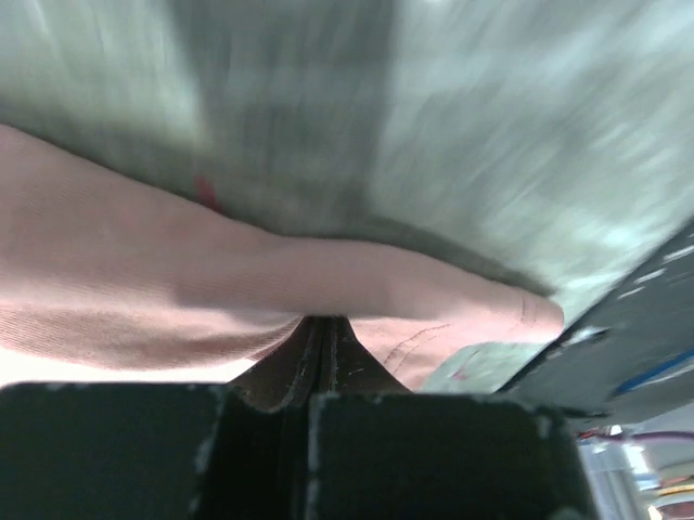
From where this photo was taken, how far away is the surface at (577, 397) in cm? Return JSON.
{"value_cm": 25.7}
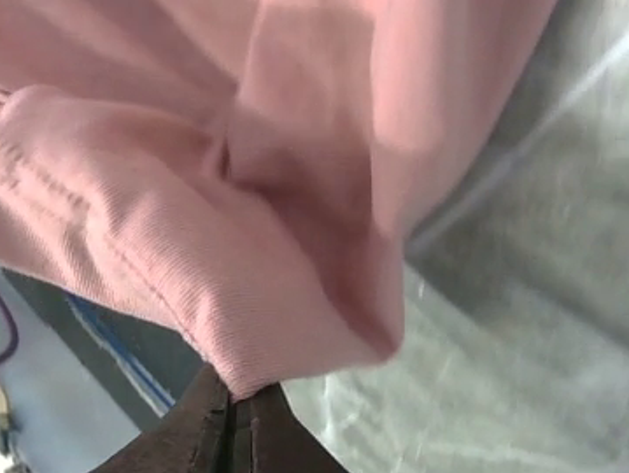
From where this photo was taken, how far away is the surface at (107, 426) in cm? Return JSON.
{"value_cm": 45.5}
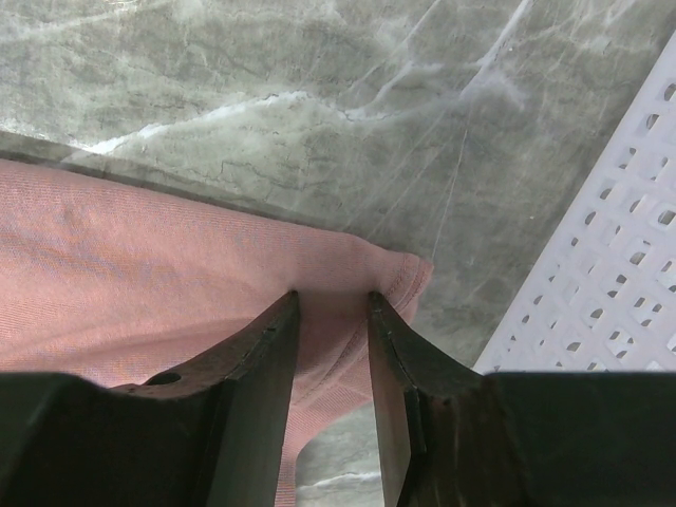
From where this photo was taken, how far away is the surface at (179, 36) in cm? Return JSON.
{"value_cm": 10.7}
